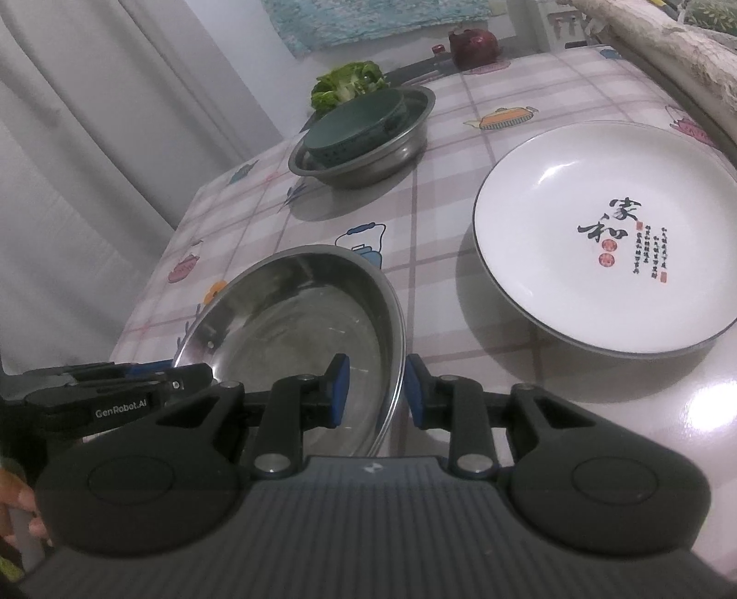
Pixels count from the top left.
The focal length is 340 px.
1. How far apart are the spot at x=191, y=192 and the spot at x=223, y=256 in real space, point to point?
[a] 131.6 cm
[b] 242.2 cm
[a]
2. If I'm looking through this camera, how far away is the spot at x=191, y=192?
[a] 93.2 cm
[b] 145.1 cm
[b]
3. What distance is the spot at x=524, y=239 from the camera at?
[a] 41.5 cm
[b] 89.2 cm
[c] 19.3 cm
[c]
